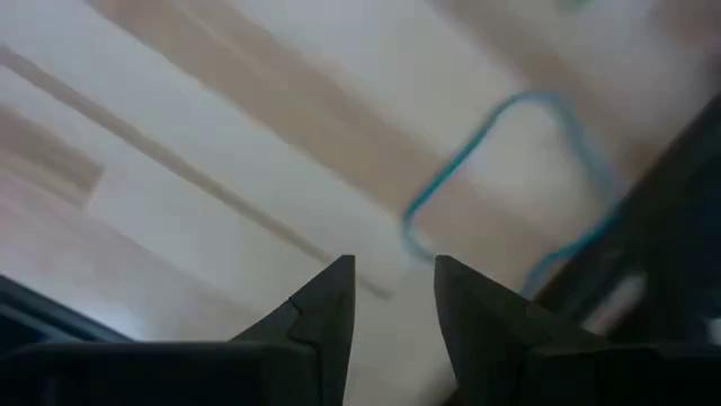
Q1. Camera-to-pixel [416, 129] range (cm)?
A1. About 18.5 cm

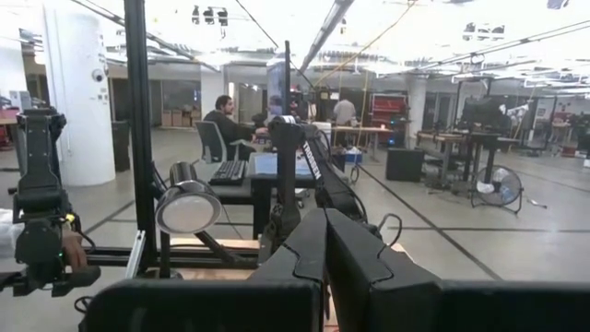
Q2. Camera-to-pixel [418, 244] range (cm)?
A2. About 288.7 cm

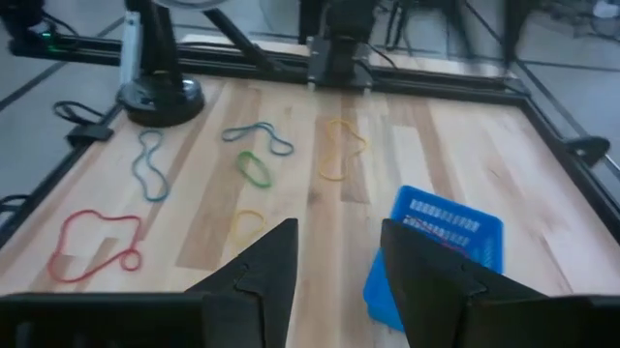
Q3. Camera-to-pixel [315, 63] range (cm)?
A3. About 61.9 cm

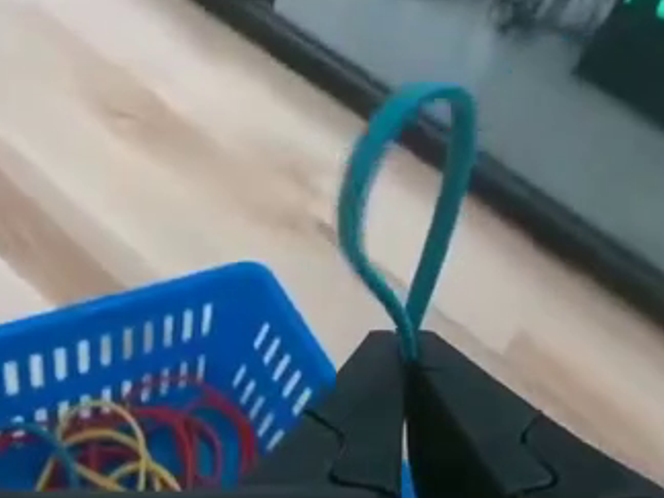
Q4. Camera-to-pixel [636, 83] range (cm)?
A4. About 255.9 cm

